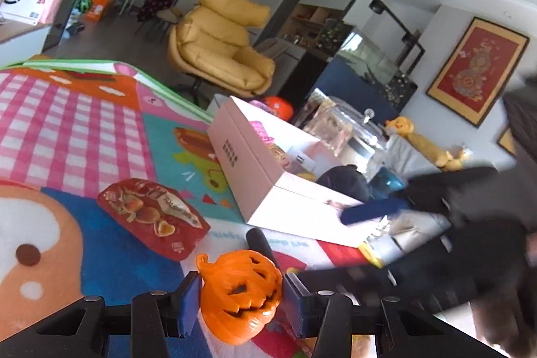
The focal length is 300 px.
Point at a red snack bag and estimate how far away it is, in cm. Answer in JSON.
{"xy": [153, 217], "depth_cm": 20.7}
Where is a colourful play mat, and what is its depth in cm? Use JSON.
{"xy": [50, 142], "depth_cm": 22.2}
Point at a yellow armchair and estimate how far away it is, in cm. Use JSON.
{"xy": [223, 42], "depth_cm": 203.7}
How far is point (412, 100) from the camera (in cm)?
238.8
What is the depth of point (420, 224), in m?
1.389
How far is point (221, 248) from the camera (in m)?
0.251
